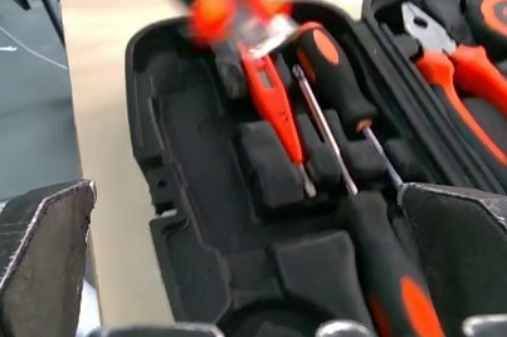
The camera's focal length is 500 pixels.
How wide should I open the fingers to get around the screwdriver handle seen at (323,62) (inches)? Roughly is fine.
roughly 1 in
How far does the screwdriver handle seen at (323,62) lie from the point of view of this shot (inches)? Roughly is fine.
roughly 11 in
